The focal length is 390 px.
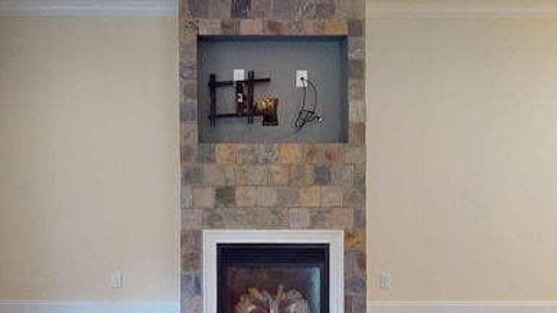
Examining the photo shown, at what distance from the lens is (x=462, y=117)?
3526 mm

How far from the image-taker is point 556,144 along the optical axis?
3.59 m

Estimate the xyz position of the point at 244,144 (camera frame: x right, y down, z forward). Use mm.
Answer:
(-256, -78, 2814)

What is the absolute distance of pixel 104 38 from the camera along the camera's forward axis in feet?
10.8

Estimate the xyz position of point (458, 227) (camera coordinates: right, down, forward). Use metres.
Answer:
(1.52, 0.62, 3.48)

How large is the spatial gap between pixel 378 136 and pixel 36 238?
10.1ft

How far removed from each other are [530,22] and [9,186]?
468cm

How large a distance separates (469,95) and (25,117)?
3814mm

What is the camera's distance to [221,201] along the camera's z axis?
278cm

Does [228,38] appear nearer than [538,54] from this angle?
Yes

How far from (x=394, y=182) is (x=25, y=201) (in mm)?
3179

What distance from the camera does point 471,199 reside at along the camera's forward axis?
3.51 metres

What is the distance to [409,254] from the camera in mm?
3427

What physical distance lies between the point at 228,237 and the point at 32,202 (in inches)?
71.1

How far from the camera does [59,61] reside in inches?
127

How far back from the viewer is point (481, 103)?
3547 millimetres

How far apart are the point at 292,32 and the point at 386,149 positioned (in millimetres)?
1289

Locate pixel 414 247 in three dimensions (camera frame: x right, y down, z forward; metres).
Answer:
(1.15, 0.79, 3.44)

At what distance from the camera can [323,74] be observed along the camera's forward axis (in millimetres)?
3129

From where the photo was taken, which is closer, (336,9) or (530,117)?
(336,9)
